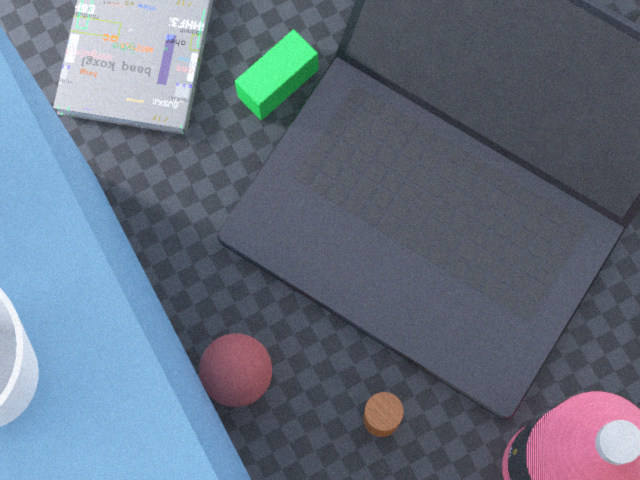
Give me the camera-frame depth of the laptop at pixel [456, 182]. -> Estimated at 1.28 m.
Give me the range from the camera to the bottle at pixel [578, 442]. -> Somewhere near 0.96 m.
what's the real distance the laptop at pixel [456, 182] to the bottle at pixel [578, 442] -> I get 0.38 m.
